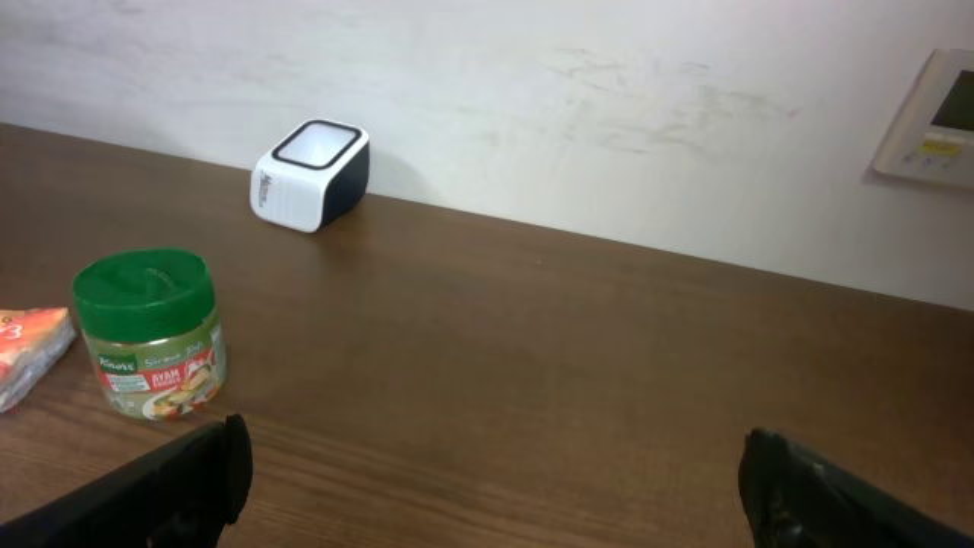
What is the length of the green can at pixel (x=143, y=289) at its widest or tallest, whichever is longer in centimetres? Just the number. 10
